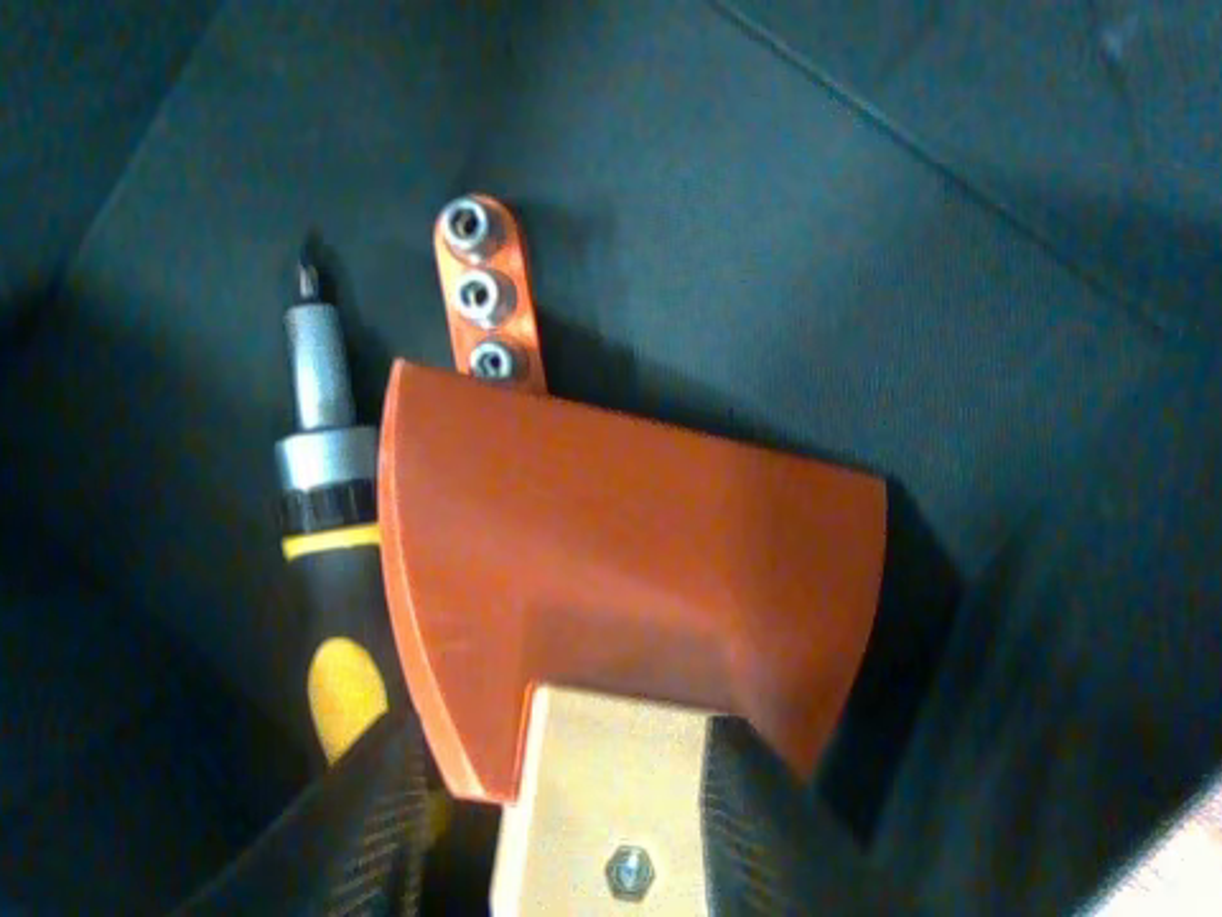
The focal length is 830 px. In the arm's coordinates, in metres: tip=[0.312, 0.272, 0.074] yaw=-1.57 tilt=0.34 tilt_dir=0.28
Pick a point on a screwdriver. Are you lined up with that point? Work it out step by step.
Screwdriver: pixel (327, 454)
Going straight down, the gripper lands at: (564, 735)
Gap right in the picture ≈ -0.051 m
Gap up in the picture ≈ 0.028 m
Picture right, in the arm's axes = (cos(yaw), sin(yaw)) = (cos(-1.57), sin(-1.57)) = (0.001, -1.000)
Picture up, in the arm's axes = (-sin(yaw), cos(yaw)) = (1.000, 0.001)
Move = gap right × picture right + gap up × picture up = -0.051 × (0.001, -1.000) + 0.028 × (1.000, 0.001) = (0.028, 0.051) m
Target = tip + move = (0.312, 0.272) + (0.028, 0.051) = (0.340, 0.323) m
Length of the move = √(0.028² + 0.051²) = 0.058 m
Lined up (within 0.02 m)? 0.058 ≥ 0.02, so no
